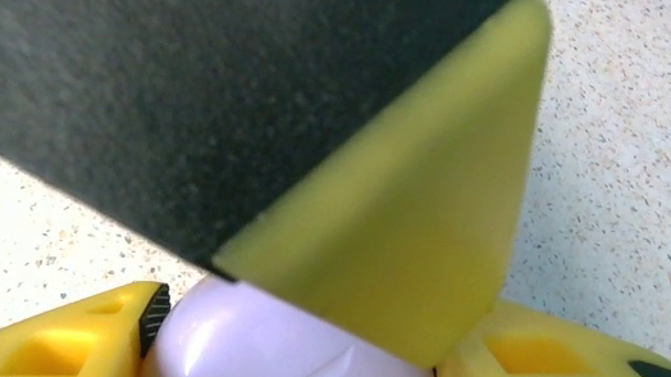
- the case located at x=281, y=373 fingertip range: 2.1 centimetres
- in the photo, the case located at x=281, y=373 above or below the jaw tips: below
